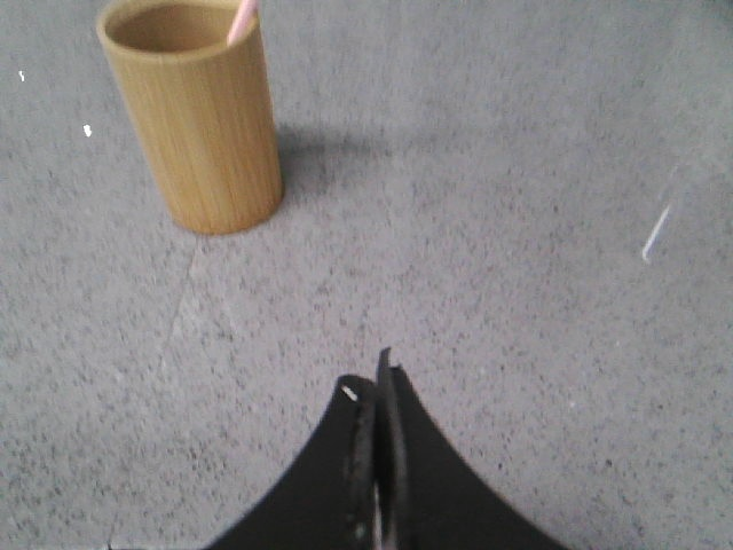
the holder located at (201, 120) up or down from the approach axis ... Up.
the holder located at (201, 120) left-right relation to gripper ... Left.
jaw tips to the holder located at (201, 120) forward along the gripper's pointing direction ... 21 centimeters.
